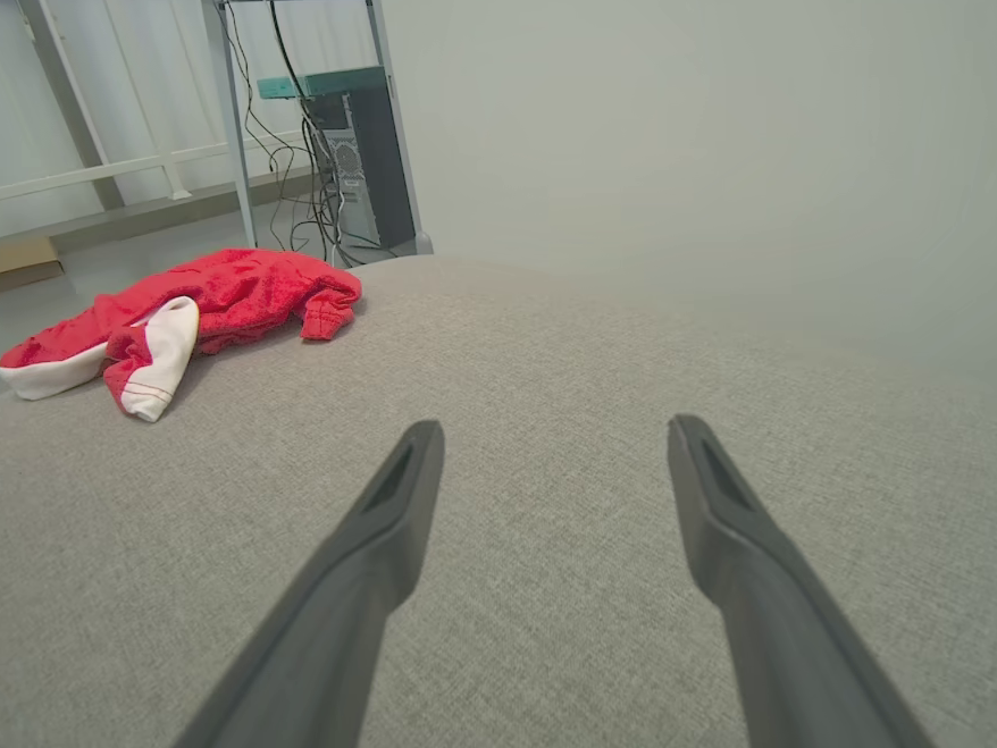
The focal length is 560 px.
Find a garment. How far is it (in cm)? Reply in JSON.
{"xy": [208, 307], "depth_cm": 35.7}
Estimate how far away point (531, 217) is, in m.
0.850
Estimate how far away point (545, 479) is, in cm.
22.6
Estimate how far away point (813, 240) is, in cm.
58.5
